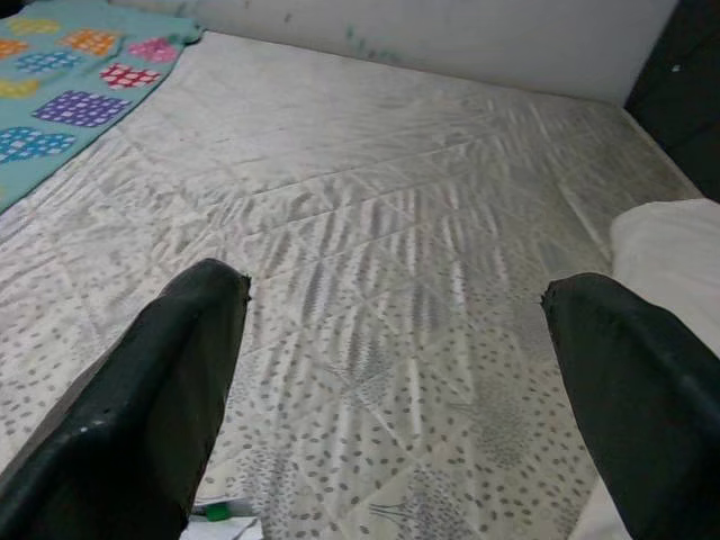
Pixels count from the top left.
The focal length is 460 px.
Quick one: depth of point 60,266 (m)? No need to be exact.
0.59 meters

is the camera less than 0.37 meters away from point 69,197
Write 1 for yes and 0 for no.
0

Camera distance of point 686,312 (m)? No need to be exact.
0.51 meters

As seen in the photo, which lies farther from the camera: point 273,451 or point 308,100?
point 308,100

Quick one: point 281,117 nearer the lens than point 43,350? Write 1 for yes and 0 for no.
0

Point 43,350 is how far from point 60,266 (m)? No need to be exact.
0.14 meters

